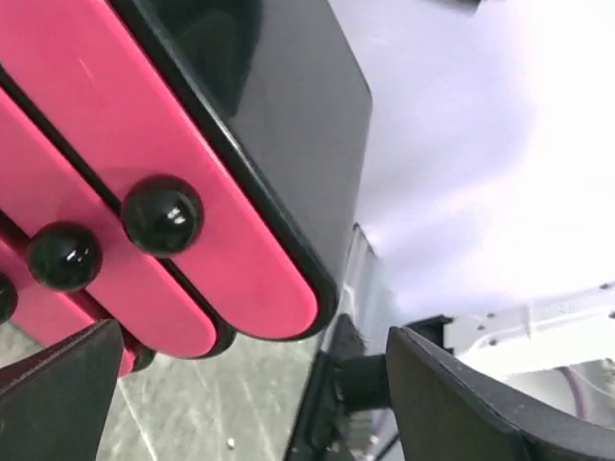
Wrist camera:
Would you need to slide right to line up with the round black knob? Write 1 for yes and 0 for no. 0
Along the approach direction, how far must the gripper still advance to reach the round black knob? Report lengths in inches. Digits only. 2.0
